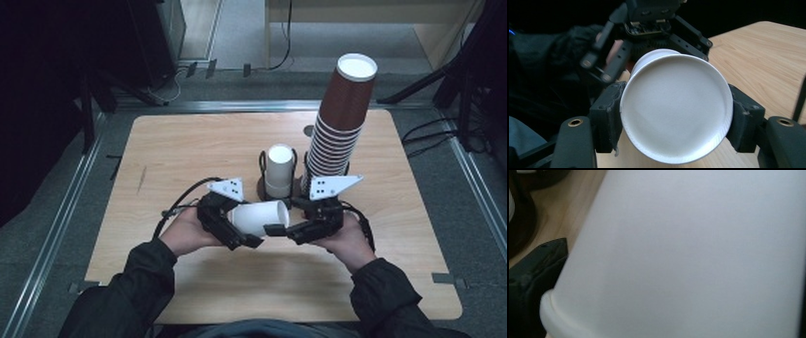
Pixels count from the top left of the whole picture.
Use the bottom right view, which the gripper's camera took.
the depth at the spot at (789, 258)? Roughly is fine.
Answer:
approximately 6cm
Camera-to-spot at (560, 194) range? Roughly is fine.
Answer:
approximately 23cm
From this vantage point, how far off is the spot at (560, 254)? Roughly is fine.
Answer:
approximately 8cm
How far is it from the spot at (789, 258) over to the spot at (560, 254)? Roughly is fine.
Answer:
approximately 7cm
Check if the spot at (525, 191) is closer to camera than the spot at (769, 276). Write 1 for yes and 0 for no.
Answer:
0
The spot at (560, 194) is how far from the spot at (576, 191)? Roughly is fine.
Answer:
approximately 2cm
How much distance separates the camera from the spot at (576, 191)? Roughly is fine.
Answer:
approximately 24cm
